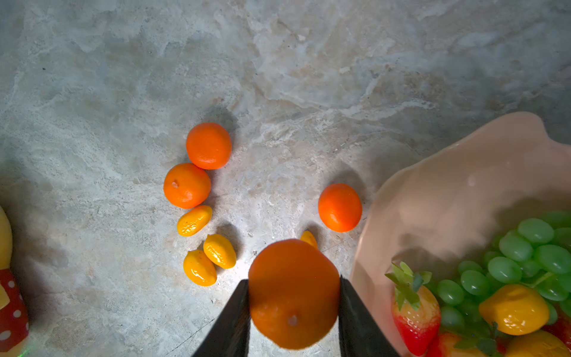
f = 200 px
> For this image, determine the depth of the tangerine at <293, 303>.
about 77 mm
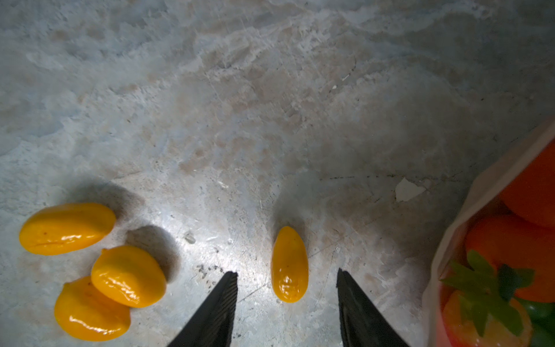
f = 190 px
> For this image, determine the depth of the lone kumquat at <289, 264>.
about 107 mm
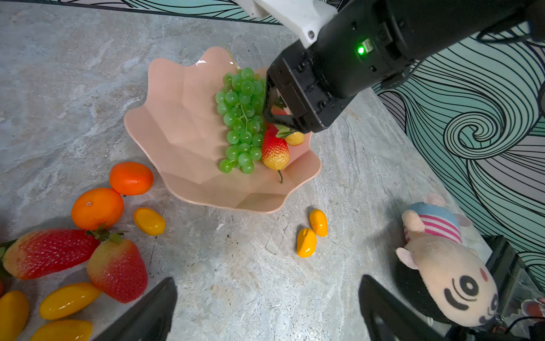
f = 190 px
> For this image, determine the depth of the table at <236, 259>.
about 245 mm
